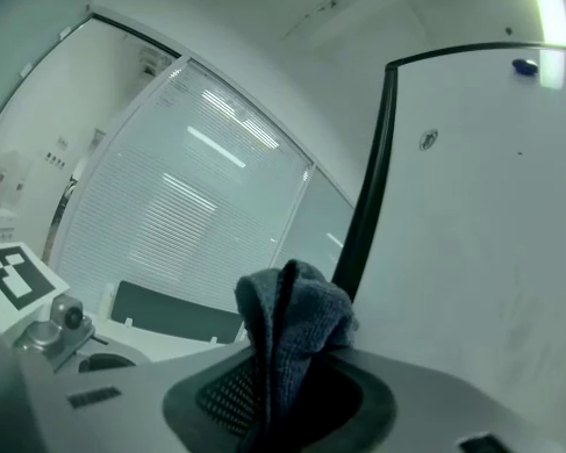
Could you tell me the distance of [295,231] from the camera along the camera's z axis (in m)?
1.425

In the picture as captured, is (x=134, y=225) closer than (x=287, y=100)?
Yes

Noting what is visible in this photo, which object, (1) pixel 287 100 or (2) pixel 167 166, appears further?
(1) pixel 287 100

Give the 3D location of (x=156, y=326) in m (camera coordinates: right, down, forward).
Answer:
(-0.749, 0.561, 0.784)

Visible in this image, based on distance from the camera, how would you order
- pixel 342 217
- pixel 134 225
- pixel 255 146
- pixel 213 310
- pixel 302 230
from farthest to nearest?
pixel 342 217
pixel 302 230
pixel 255 146
pixel 213 310
pixel 134 225

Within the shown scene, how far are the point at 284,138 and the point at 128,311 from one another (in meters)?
1.576

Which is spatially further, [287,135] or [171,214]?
[287,135]

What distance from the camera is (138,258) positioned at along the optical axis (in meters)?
0.785

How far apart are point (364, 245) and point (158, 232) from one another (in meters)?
1.056

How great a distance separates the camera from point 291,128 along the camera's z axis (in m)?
1.384

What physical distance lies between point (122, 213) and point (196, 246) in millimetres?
456

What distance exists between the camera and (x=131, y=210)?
77.6cm

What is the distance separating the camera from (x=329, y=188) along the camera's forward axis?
1681mm

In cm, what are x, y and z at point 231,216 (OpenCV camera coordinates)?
(-32.9, -6.8, 111.9)

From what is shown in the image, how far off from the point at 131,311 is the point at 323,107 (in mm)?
2239

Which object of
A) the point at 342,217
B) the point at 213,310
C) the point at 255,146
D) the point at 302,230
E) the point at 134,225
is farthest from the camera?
the point at 342,217

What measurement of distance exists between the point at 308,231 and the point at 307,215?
140 millimetres

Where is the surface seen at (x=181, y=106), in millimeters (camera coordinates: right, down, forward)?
(-603, -754, 910)

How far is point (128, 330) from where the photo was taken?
25.88 inches

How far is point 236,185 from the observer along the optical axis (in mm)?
1141

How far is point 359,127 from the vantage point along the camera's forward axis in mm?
1974

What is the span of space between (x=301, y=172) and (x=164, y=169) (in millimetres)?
1015

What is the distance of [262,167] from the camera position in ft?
4.111
